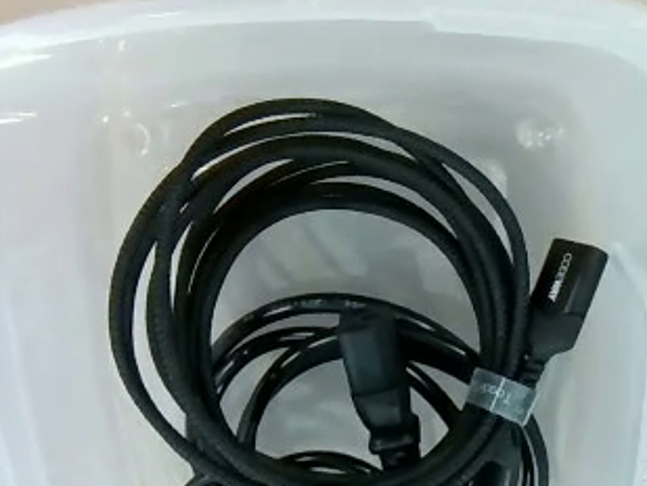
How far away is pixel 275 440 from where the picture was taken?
0.29m

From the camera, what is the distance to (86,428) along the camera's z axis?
0.26 m

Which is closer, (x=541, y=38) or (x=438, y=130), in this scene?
(x=541, y=38)

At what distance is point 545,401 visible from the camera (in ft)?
0.87

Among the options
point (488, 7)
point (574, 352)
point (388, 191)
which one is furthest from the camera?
point (574, 352)

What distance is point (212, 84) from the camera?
24.7 cm

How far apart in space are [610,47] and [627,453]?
0.19 metres

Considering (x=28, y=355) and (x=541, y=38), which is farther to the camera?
(x=28, y=355)

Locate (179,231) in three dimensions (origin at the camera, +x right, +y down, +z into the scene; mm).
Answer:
(-41, -4, 213)

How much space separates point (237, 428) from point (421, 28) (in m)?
0.17

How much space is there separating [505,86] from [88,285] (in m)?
0.16

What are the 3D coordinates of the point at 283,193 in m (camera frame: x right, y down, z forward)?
(-0.012, -0.015, 0.232)

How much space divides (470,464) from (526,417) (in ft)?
0.09

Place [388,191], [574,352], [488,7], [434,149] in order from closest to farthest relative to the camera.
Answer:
[488,7] < [434,149] < [388,191] < [574,352]

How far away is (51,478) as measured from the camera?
0.24 m

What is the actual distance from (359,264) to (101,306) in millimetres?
95

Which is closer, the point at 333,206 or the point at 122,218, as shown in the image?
the point at 333,206

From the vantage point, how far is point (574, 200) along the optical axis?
0.793 ft

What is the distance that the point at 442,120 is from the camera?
0.24 meters

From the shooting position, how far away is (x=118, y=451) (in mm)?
281

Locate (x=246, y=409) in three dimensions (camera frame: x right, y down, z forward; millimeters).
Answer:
(-28, 58, 262)

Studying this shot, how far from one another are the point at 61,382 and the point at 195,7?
15.7cm

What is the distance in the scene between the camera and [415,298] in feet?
0.86
